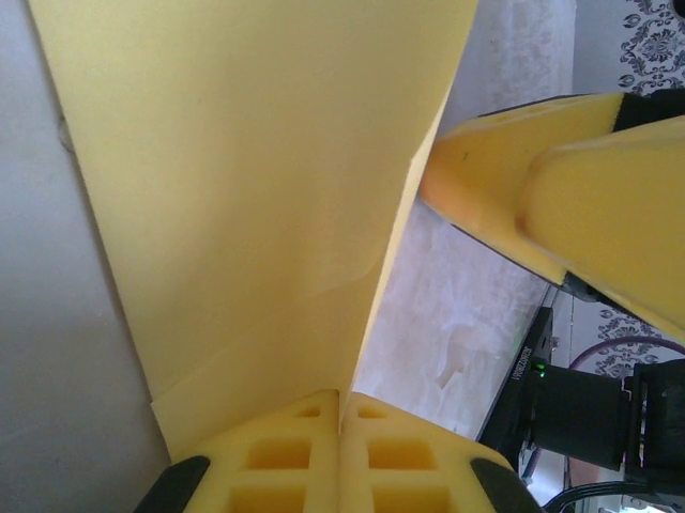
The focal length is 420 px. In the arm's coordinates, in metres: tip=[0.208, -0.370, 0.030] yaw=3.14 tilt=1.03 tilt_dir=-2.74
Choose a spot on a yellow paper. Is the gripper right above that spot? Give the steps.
Yellow paper: pixel (248, 134)
Going straight down, the gripper lands at: (290, 398)
Error right in the image ≈ -0.011 m
Error up in the image ≈ 0.061 m
Image right, in the arm's axes = (cos(yaw), sin(yaw)) = (cos(3.14), sin(3.14)) = (-1.000, 0.002)
Image up, in the arm's axes = (-sin(yaw), cos(yaw)) = (-0.002, -1.000)
Move = error right × image right + error up × image up = -0.011 × (-1.000, 0.002) + 0.061 × (-0.002, -1.000) = (0.011, -0.061) m
New position = tip + move = (0.208, -0.370) + (0.011, -0.061) = (0.219, -0.431) m
Distance to move = √(0.011² + (-0.061)²) = 0.062 m
Lined up (within 0.02 m)? 0.062 ≥ 0.02, so no
